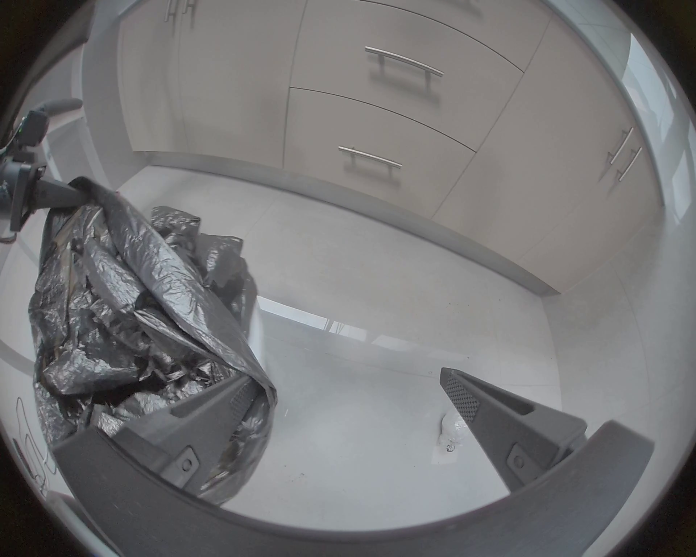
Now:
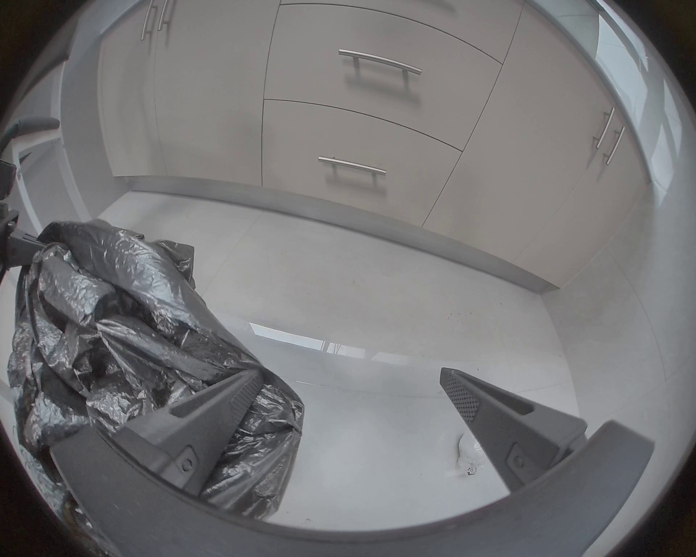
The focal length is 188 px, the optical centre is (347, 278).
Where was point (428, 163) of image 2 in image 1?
[442, 160]
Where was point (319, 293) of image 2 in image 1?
[330, 274]
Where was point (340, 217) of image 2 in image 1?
[355, 203]
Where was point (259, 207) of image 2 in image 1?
[278, 188]
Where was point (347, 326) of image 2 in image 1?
[353, 305]
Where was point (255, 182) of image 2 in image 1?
[275, 165]
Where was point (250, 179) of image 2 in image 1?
[271, 162]
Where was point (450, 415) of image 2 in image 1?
[437, 397]
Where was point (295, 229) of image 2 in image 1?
[311, 212]
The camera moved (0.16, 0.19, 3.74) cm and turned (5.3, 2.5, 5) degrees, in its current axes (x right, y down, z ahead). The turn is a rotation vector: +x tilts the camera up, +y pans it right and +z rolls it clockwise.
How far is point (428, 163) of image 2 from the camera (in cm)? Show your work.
Same point in image 1: (442, 160)
Lens distortion: too large to triangulate
Depth by eye ≈ 36.1 cm
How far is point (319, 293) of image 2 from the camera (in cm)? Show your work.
Same point in image 1: (330, 274)
Lens distortion: small
With the camera's turn undone = (330, 274) rotated by (-5.3, -2.5, -5) degrees = (322, 293)
Shift in x = 322 − 319 = 3 px, too small to triangulate
Depth by eye ≈ 41.8 cm
